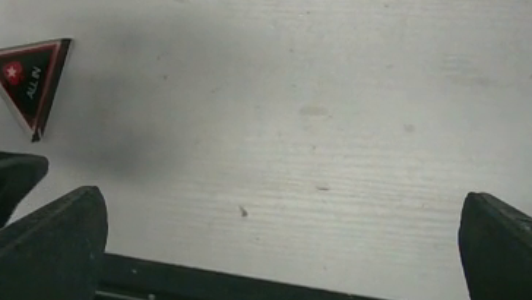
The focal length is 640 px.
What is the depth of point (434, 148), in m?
0.322
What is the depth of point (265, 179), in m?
0.355
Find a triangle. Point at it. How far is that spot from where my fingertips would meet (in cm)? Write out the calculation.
Where the fingertips would meet: at (280, 200), depth ≈ 14.9 cm
Triangle: at (25, 68), depth ≈ 39.5 cm
Forward = object depth − fingertip depth = 39.5 − 14.9 = 24.6 cm
Right of the fingertips ≈ -16.4 cm
Down from the fingertips ≈ -5.2 cm
Total distance = √(forward² + right² + down²) = √(24.6² + (-16.4)² + (-5.2)²) = 30.0 cm
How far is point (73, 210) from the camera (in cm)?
12.5
